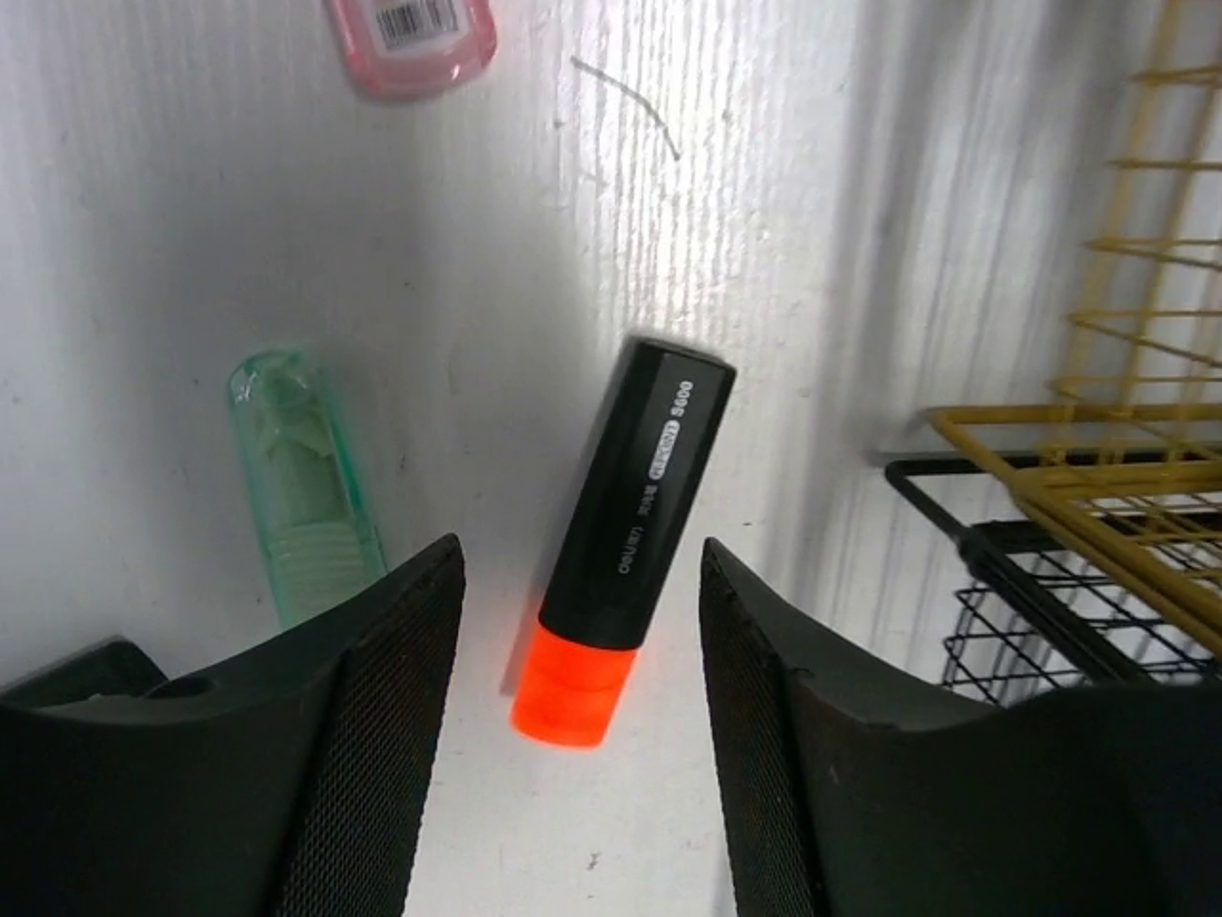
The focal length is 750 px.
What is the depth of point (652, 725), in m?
0.214
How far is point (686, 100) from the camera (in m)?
0.150
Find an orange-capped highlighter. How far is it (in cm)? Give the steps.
Position in the image: (655, 444)
Opposite edges: (567, 528), (669, 563)
Size in pixels = sqrt((669 - 567)**2 + (563 - 528)**2) = 108 px
Real size ~ 2.5 cm
Depth = focal length * real size / size in pixels = 750 * 2.5 / 108 = 17.4 cm
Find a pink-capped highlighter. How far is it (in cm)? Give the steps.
Position in the image: (405, 46)
Opposite edges: (344, 48), (495, 48)
Size in pixels = 495 - 344 = 151 px
Real size ~ 2.6 cm
Depth = focal length * real size / size in pixels = 750 * 2.6 / 151 = 12.9 cm
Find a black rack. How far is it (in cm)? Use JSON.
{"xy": [1045, 621], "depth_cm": 13.1}
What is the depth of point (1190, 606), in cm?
11.1
